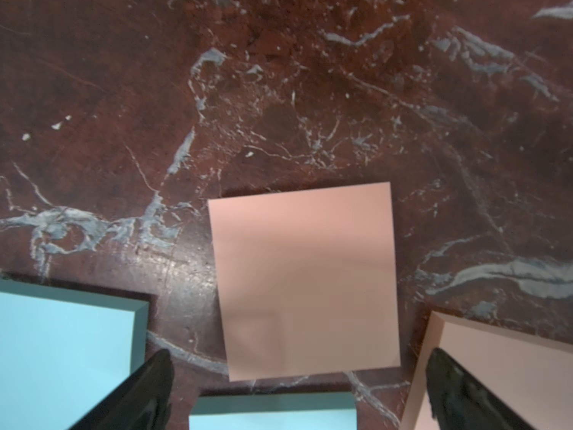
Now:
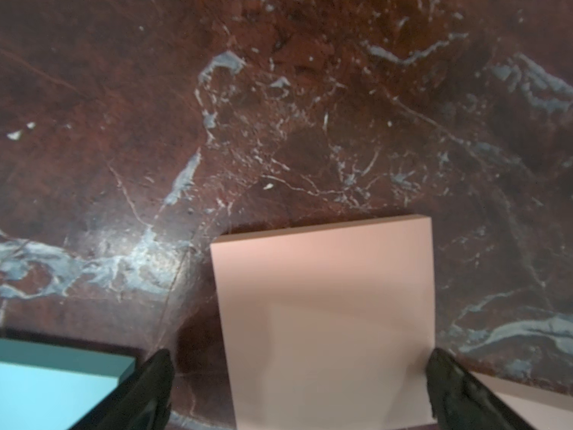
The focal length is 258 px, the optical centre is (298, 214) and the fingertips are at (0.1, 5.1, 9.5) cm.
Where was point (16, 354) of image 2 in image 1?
[59, 295]
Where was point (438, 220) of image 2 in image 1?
[396, 176]
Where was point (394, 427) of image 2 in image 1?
[370, 367]
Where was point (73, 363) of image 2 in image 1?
[101, 305]
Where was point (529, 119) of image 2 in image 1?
[472, 82]
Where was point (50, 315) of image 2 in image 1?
[84, 267]
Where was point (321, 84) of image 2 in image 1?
[288, 68]
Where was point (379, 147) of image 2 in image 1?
[340, 116]
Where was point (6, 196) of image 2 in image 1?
[51, 173]
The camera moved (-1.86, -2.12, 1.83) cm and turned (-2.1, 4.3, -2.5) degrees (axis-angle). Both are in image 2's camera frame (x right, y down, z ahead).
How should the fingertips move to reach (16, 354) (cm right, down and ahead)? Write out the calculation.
Match in image 1: (59, 295)
Lens distortion: small
With the camera's turn undone = (59, 295) rotated by (2.1, -4.3, 2.5) degrees = (20, 279)
Disparity in y = 279 - 354 = -75 px
Pixels from centre = 279 - 214 = 65 px
Depth = (focal length * move down - pixels from centre * move ahead) / disparity = (258 * (-2.12) - 65 * 1.83) / (-75) = (-546.96 - 118.95) / (-75) = -665.91 / (-75) = 8.9 cm
Right of the camera ~ -9.7 cm
Down from the camera ~ 4.5 cm
Offset = (right, down, depth) - fingertips = (-9.7, 4.5, 8.9) - (0.1, 5.1, 9.5) = (-9.8, -0.6, -0.6) cm
If I closed now, would that point be between the fingertips? no
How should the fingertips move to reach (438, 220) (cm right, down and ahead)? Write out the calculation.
Match in image 1: (396, 176)
Lens distortion: small
With the camera's turn undone = (396, 176) rotated by (2.1, -4.3, 2.5) degrees = (377, 171)
Disparity in x = 377 - 438 = -61 px
Pixels from centre = 377 - 298 = 79 px
Depth = (focal length * move right - pixels from centre * move ahead) / disparity = (258 * (-1.86) - 79 * 1.83) / (-61) = (-479.88 - 144.57) / (-61) = -624.45 / (-61) = 10.2 cm
Right of the camera = (x - centre x) * depth / focal length = (438 - 298) * 10.2 / 258 = 5.5 cm
Down from the camera = (y - centre y) * depth / focal length = (220 - 214) * 10.2 / 258 = 0.2 cm
Offset = (right, down, depth) - fingertips = (5.5, 0.2, 10.2) - (0.1, 5.1, 9.5) = (5.4, -4.9, 0.7) cm
If I closed now, would that point be between the fingertips? no
